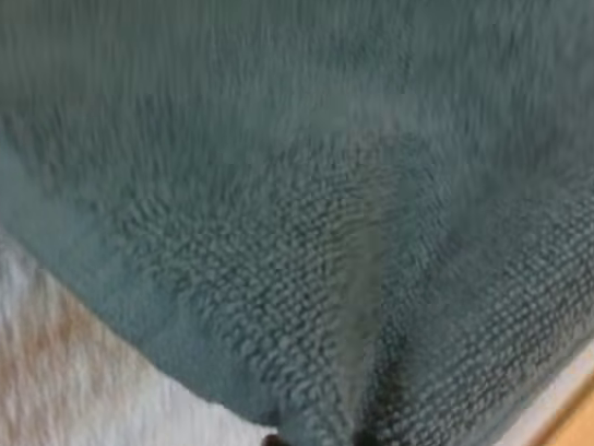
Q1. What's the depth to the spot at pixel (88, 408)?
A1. I'd estimate 22.9 centimetres.

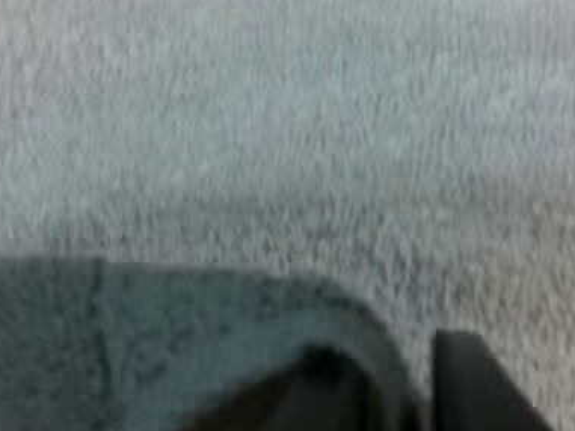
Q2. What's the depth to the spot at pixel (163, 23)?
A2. I'd estimate 24.9 centimetres.

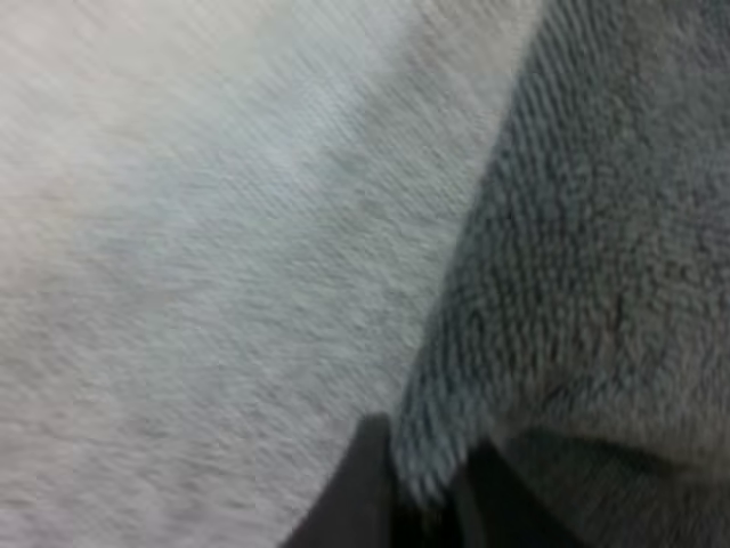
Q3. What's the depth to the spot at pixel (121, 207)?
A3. I'd estimate 19.8 centimetres.

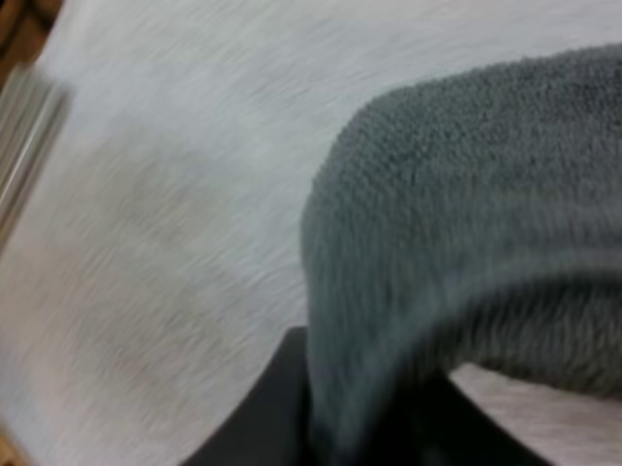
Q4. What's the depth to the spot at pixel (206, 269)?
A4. I'd estimate 35.3 centimetres.

